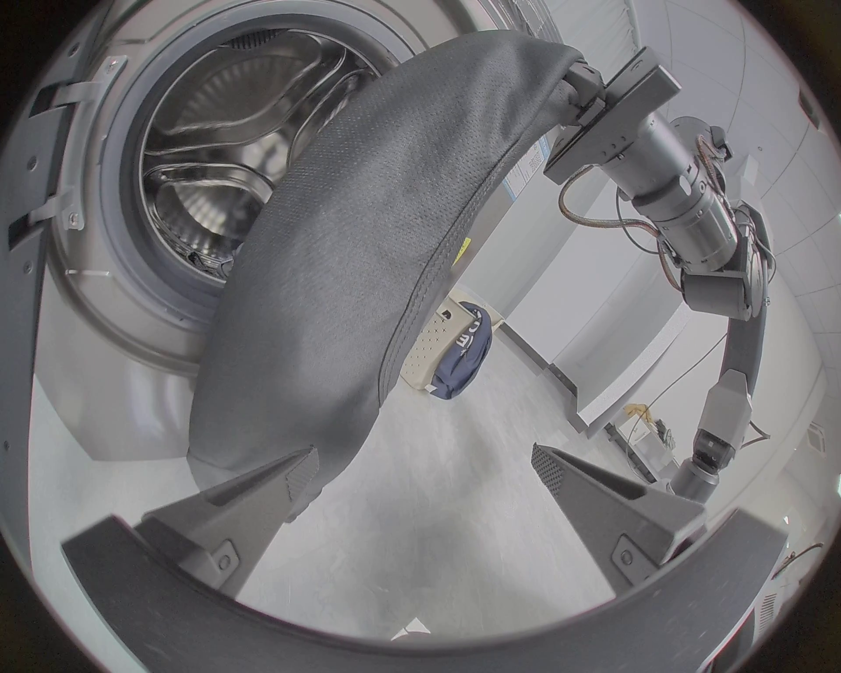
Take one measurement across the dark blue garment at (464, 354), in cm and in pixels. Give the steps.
Physical size ~ 30.5 cm
Edge pixels: (448, 399), (481, 308)
Apparent size = sqrt((481 - 448)**2 + (399 - 308)**2) = 97 px
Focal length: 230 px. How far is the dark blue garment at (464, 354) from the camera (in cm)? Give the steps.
Depth = focal length * physical size / apparent size = 230 * 30.5 / 97 = 72.3 cm
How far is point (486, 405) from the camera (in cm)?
101.8
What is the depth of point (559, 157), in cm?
10.7
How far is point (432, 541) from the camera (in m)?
0.406
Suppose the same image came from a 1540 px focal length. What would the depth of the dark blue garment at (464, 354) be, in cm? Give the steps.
Depth = focal length * physical size / apparent size = 1540 * 30.5 / 97 = 484.2 cm
